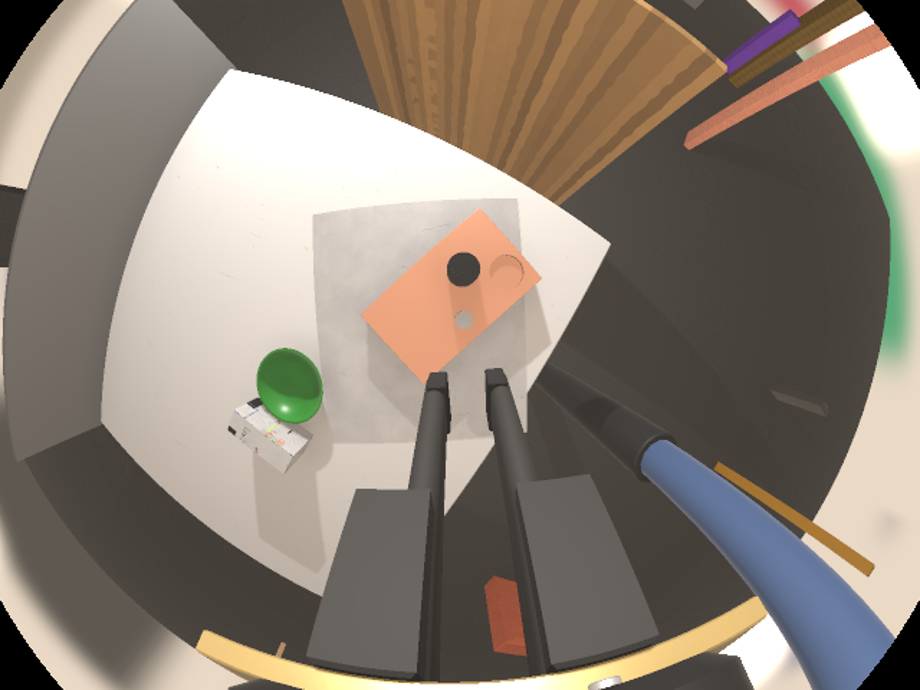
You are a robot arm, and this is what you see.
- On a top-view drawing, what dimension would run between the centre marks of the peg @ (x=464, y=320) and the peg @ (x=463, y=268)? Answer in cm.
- 5.6 centimeters
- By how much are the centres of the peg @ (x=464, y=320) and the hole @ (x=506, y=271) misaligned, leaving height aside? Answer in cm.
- 7.6 centimeters
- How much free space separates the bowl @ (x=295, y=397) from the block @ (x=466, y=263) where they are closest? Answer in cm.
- 8.8 centimeters
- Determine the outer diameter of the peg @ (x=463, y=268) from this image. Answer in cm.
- 3.5 centimeters
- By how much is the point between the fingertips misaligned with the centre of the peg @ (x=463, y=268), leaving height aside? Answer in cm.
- 7.9 centimeters
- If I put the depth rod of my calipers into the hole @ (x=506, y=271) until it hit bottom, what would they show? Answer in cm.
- 0.5 centimeters
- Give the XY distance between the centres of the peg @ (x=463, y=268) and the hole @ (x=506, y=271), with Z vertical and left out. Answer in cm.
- 5.3 centimeters
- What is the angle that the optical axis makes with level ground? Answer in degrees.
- 83°
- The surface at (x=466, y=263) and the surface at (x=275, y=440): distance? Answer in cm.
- 31.5 centimeters
